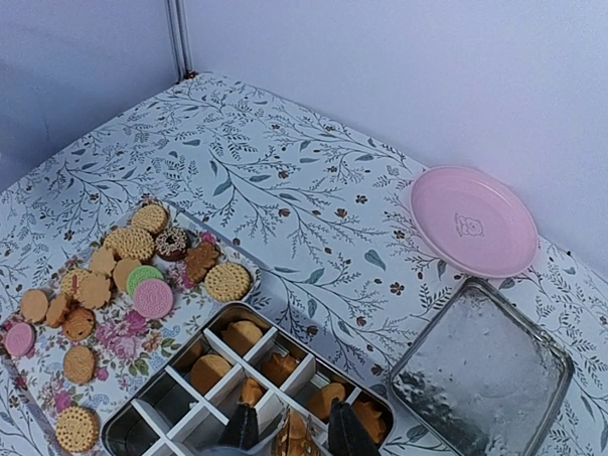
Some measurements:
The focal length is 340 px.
**Suppose the pink plate at (469, 218) gets flicked horizontally so it crosses the whole picture before leaving. Does it go left or right?**
left

**To turn away from the flowered tray at (132, 346), should the wrist camera pan right or left?**
right

**Suppose a fan blew on the flowered tray at (132, 346) from the side that faces away from the centre of the picture. Which way would it get pushed, right or left?**
right

